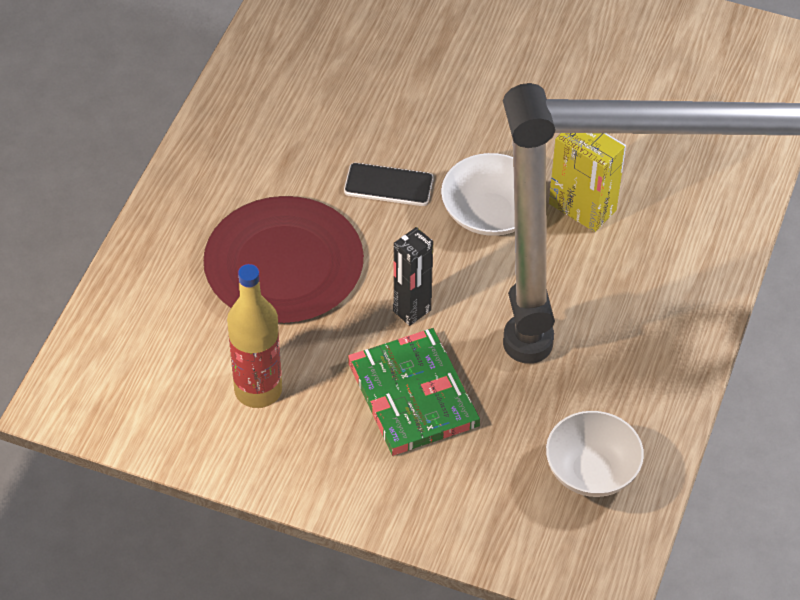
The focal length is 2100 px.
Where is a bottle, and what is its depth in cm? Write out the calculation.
Location: (254, 344)
Edge pixels: (229, 337), (278, 334)
Size in the image = sqrt((278 - 229)**2 + (337 - 334)**2) = 49 px
Physical size ~ 7.4 cm
Distance = focal length * physical size / size in the image = 2100 * 7.4 / 49 = 317.1 cm
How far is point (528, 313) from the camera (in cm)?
324.2
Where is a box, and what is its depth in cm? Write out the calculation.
Location: (413, 391)
Edge pixels: (371, 410), (455, 370)
Size in the image = sqrt((455 - 371)**2 + (410 - 370)**2) = 93 px
Physical size ~ 15.0 cm
Distance = focal length * physical size / size in the image = 2100 * 15.0 / 93 = 338.7 cm
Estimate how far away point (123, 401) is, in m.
3.292
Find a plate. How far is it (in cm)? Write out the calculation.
Location: (286, 255)
Edge pixels: (211, 234), (357, 280)
Size in the image = sqrt((357 - 211)**2 + (280 - 234)**2) = 153 px
Physical size ~ 25.9 cm
Distance = focal length * physical size / size in the image = 2100 * 25.9 / 153 = 355.5 cm
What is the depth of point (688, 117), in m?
2.958
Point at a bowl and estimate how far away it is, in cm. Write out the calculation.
Location: (594, 453)
Edge pixels: (562, 420), (626, 485)
Size in the image = sqrt((626 - 562)**2 + (485 - 420)**2) = 91 px
Physical size ~ 13.9 cm
Distance = focal length * physical size / size in the image = 2100 * 13.9 / 91 = 320.8 cm
